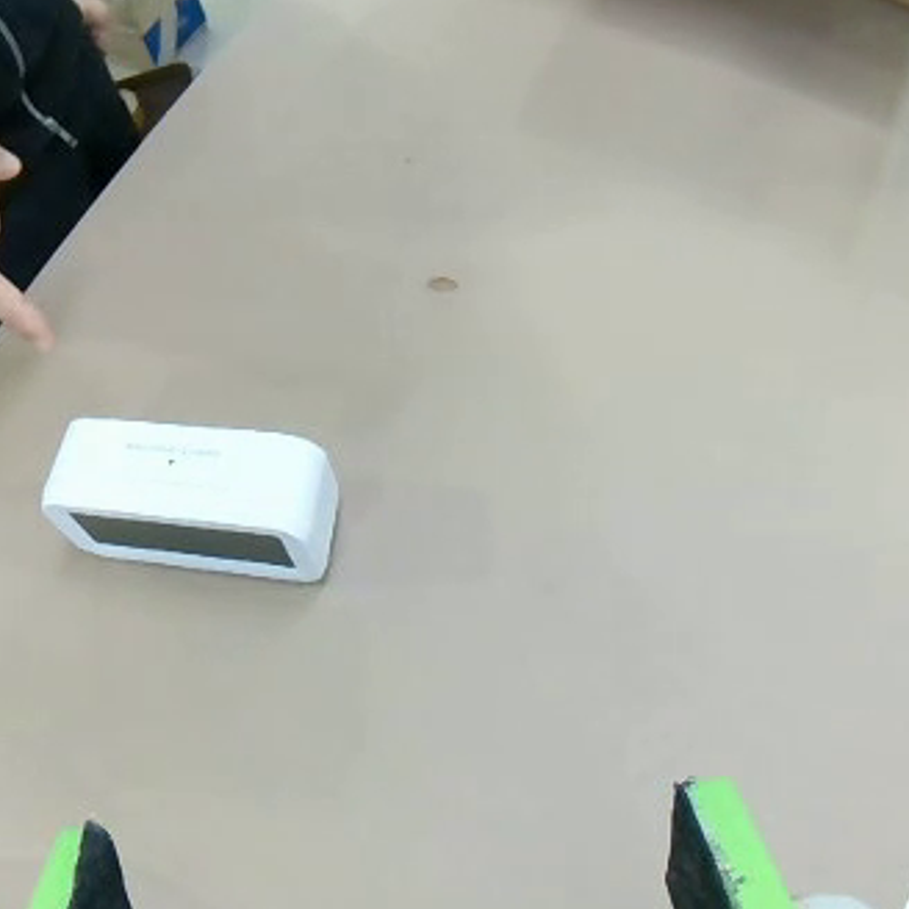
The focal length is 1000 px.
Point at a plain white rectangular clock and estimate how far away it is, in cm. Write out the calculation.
Pixel: (195, 500)
Edges: (47, 476), (336, 514)
Size in the image = sqrt((336 - 47)^2 + (514 - 476)^2) = 291 px
Actual size: about 14.0 cm
Depth = focal length * actual size / size in the image = 1000 * 14.0 / 291 = 48.1 cm
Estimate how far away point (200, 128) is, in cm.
62.7
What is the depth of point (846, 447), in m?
0.479
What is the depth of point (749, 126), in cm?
56.0
